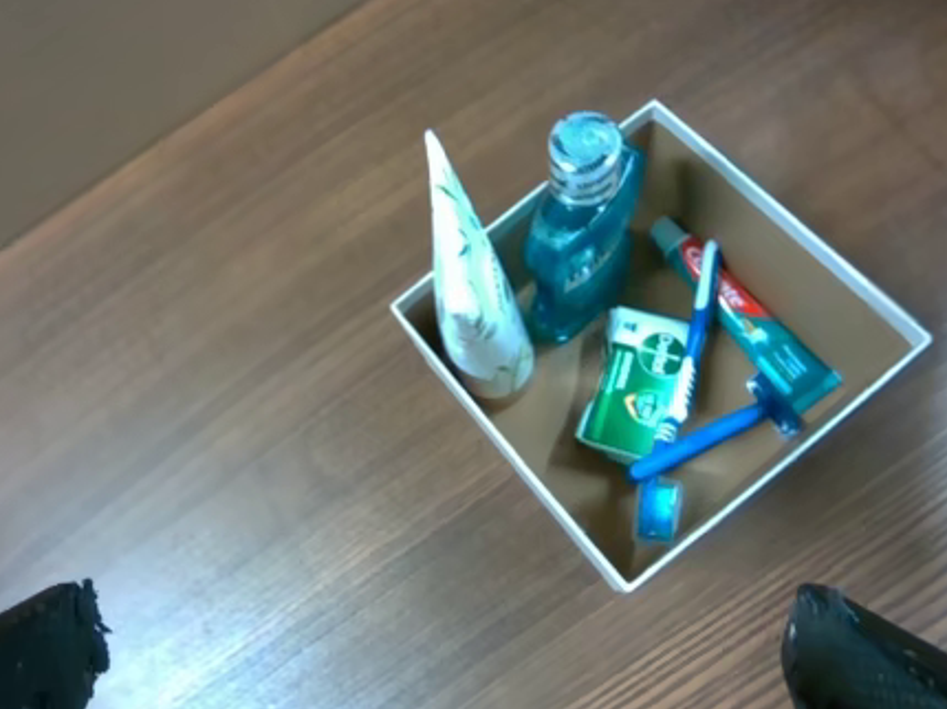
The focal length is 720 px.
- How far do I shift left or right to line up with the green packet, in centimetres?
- 11.5 cm to the right.
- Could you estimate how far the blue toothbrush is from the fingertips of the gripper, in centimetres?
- ~36.8 cm.
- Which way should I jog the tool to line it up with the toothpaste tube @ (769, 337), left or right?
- Right.
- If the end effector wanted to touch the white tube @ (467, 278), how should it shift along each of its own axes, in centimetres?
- 0.9 cm to the right, 2.2 cm down and 20.1 cm forward.
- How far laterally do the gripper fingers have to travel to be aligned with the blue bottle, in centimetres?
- 6.1 cm to the right.
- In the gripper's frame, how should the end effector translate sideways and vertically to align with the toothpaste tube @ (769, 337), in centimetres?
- 19.4 cm to the right and 10.0 cm down.
